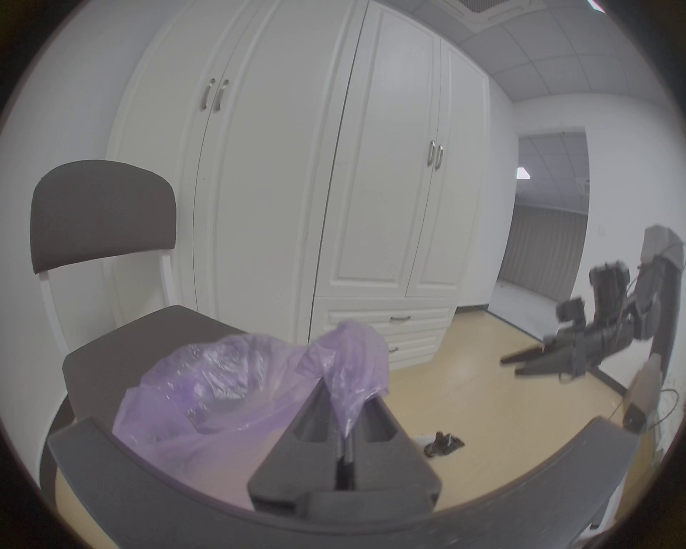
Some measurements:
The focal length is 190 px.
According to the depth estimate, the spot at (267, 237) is 53.0 centimetres from the camera.
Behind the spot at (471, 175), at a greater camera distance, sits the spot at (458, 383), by 14.4 centimetres.
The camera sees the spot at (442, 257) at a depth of 79.0 centimetres.
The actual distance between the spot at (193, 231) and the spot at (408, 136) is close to 79.6 centimetres.
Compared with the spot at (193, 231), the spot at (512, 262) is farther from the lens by 463.4 centimetres.
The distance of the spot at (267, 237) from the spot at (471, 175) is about 93.4 centimetres.
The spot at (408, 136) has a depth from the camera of 56.4 centimetres.
